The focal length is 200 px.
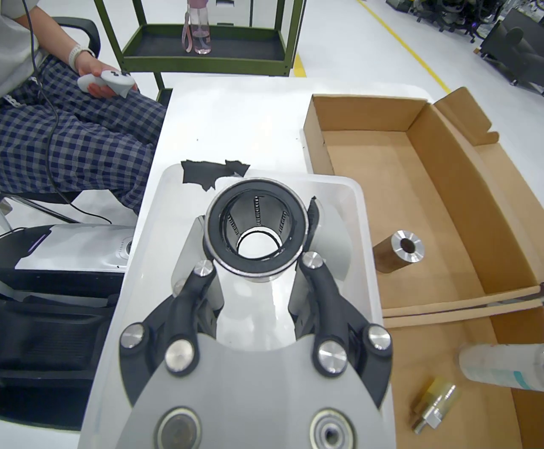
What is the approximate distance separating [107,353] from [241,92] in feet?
1.541

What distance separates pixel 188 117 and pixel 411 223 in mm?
423

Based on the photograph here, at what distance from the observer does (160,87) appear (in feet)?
3.713

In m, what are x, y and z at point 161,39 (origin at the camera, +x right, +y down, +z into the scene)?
(-0.471, -0.833, 0.913)

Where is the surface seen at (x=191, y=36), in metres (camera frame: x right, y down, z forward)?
(-0.306, -0.792, 0.856)

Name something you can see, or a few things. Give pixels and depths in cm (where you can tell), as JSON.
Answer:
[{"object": "linear bearing", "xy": [257, 229]}, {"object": "black tape", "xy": [212, 172], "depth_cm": 20.5}]

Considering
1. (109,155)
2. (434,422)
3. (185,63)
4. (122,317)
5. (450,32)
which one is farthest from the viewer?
(450,32)

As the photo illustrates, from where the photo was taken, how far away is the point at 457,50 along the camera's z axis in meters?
2.318

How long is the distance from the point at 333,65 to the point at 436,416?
2.256 meters

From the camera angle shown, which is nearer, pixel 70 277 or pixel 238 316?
pixel 238 316

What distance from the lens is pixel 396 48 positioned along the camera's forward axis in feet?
6.832

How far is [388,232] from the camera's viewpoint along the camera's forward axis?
0.281 metres

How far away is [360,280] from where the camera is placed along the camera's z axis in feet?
0.545

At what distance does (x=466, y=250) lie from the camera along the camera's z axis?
10.60 inches

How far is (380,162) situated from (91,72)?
638 mm

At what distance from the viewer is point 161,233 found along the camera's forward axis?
0.212 meters

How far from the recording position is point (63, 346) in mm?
443

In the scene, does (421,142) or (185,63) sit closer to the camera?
(421,142)
